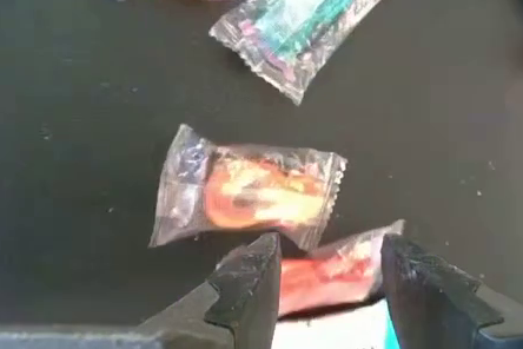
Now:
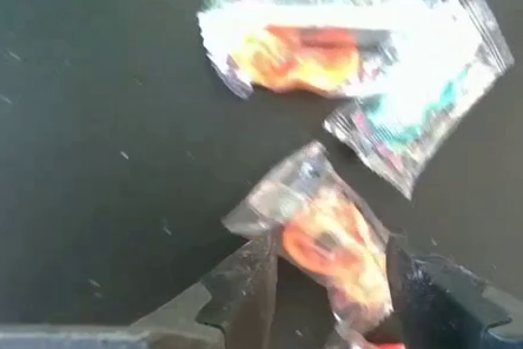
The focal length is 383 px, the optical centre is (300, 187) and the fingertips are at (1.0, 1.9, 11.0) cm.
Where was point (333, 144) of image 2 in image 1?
[223, 53]
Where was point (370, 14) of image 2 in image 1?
out of view
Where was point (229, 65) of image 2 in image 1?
out of view
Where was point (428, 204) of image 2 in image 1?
[319, 109]
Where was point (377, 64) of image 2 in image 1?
out of view
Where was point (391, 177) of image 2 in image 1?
[283, 87]
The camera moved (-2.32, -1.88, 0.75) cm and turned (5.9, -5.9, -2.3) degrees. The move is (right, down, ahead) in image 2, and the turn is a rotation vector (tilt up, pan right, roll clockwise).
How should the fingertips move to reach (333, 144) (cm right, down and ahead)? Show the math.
Same point in image 1: (223, 53)
Lens distortion: small
Without the rotation = (223, 53) rotated by (-5.9, 5.9, 2.3) degrees = (269, 95)
Shift in x = 269 - 333 = -64 px
Pixels from centre = 269 - 300 = -31 px
Depth = (focal length × move right - pixels from centre × move ahead) / shift = (383 × (-2.32) - (-31) × 0.75) / (-64) = (-888.56 - (-23.25)) / (-64) = -865.31 / (-64) = 13.5 cm
Right of the camera = (x - centre x) × depth / focal length = (333 - 300) × 13.5 / 383 = 1.2 cm
Down from the camera = (y - centre y) × depth / focal length = (144 - 187) × 13.5 / 383 = -1.5 cm
Offset = (right, down, depth) - fingertips = (1.2, -1.5, 13.5) - (1.0, 1.9, 11.0) = (0.2, -3.4, 2.5) cm
Would the fingertips close on that exact spot? no
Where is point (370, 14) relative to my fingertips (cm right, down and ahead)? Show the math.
Same point in image 1: out of view, so can't triangulate
Depth by eye ≈ 12.9 cm
Right of the camera = (x - centre x) × depth / focal length = (370 - 300) × 12.9 / 383 = 2.4 cm
Down from the camera = (y - centre y) × depth / focal length = (14 - 187) × 12.9 / 383 = -5.8 cm
Offset = (right, down, depth) - fingertips = (2.4, -5.8, 12.9) - (1.0, 1.9, 11.0) = (1.4, -7.7, 1.9) cm
Would the fingertips close on that exact spot? no
